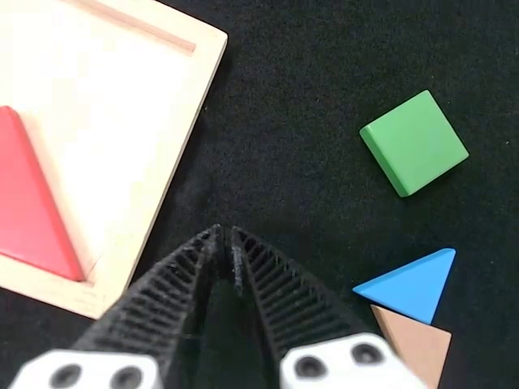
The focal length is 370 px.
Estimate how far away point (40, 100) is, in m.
0.146
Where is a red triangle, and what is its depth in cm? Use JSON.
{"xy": [35, 239], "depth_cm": 13.4}
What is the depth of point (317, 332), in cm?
8.6
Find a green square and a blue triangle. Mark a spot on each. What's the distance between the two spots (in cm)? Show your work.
Green square: at (413, 142), depth ≈ 16.2 cm
Blue triangle: at (409, 289), depth ≈ 15.4 cm
Difference across the image ≈ 6.3 cm
Depth difference = 16.2 - 15.4 = 0.8 cm
Total distance = √(difference across the image² + depth difference²) = √(6.3² + 0.8²) = 6.4 cm
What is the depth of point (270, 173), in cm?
15.9
